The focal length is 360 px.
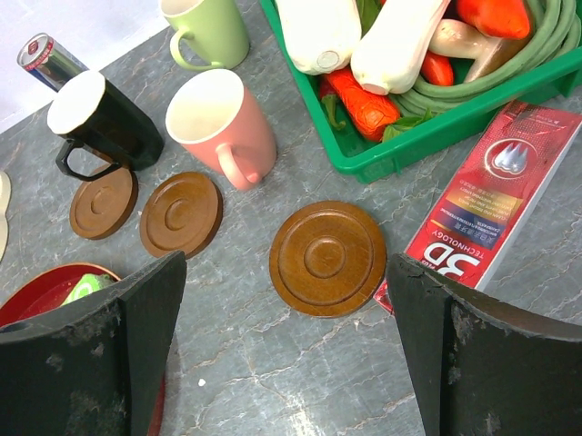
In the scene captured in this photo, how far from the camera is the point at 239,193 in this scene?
1.317 feet

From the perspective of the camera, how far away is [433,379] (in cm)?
10.4

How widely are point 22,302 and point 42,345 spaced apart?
19.20 inches

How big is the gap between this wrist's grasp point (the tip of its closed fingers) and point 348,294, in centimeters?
17.1

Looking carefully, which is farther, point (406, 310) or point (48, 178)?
point (48, 178)

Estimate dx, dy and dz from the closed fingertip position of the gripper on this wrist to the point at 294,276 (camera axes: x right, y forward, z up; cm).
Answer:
(0.6, 18.1, -3.5)

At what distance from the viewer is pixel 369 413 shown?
0.899ft

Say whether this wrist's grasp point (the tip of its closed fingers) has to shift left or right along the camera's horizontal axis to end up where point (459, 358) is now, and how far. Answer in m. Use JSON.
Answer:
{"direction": "right", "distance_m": 0.045}

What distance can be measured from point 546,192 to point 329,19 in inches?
9.01

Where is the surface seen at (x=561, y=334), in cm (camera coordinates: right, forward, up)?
(5.0, 6.5, -2.1)

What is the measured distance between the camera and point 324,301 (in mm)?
312

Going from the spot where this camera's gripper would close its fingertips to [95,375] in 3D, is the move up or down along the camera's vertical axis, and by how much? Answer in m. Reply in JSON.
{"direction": "down", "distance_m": 0.018}

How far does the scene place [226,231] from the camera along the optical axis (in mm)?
389

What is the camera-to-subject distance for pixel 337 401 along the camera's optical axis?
285mm

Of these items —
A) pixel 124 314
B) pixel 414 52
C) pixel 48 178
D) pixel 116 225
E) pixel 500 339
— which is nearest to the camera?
pixel 500 339

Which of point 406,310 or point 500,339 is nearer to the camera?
point 500,339

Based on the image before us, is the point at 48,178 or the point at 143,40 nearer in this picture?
the point at 48,178

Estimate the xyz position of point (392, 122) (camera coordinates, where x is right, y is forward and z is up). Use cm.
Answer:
(9.4, 32.6, 8.9)

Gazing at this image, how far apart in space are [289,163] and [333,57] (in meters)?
0.118

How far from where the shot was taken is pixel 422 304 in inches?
4.40

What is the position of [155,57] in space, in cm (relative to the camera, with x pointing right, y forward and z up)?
(-21.4, 56.6, 25.9)

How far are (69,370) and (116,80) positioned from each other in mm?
626

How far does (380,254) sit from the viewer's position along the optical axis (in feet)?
1.002

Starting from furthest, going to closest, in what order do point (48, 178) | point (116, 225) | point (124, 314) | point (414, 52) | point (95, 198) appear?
point (48, 178) > point (95, 198) > point (116, 225) > point (414, 52) > point (124, 314)

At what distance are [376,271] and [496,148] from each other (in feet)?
0.439

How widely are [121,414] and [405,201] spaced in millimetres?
285

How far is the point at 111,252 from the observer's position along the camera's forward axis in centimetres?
44.2
